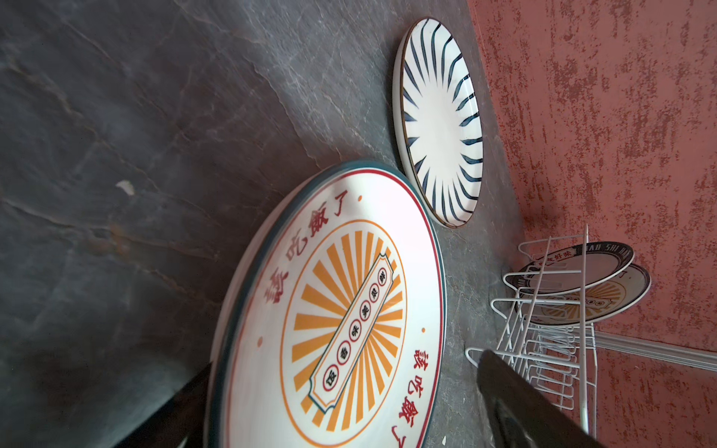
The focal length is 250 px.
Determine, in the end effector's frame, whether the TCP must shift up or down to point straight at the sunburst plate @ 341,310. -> Down.
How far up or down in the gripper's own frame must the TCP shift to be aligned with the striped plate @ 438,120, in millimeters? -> Up by 57 mm.
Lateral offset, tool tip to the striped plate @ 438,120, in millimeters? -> Right by 94 mm.
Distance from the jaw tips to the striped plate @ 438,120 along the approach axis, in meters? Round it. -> 0.23 m.
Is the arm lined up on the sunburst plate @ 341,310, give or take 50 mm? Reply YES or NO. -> YES.
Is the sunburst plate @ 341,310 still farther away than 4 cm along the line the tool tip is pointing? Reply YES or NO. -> YES.
